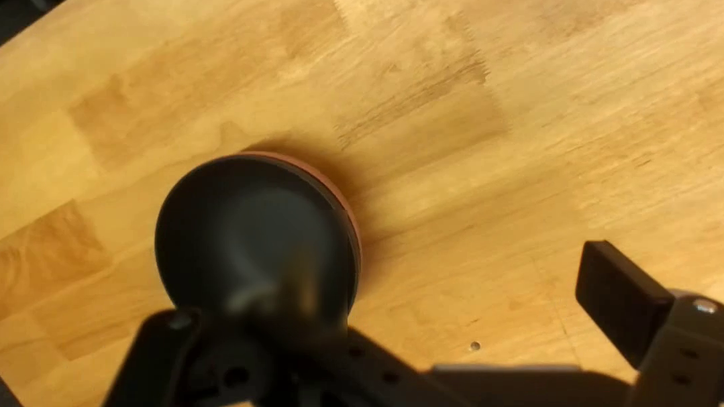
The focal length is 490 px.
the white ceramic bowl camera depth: no white ceramic bowl visible
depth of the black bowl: 17.9 inches
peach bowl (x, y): (352, 236)
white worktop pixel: can't see any white worktop
